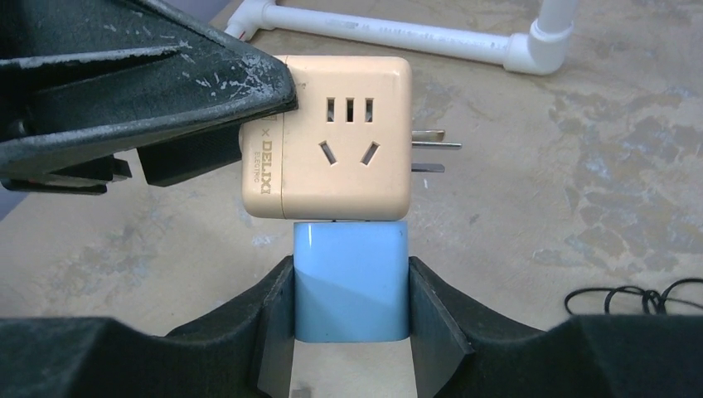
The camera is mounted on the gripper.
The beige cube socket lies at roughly 0.117 m from the camera.
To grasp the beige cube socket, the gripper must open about 0.055 m.
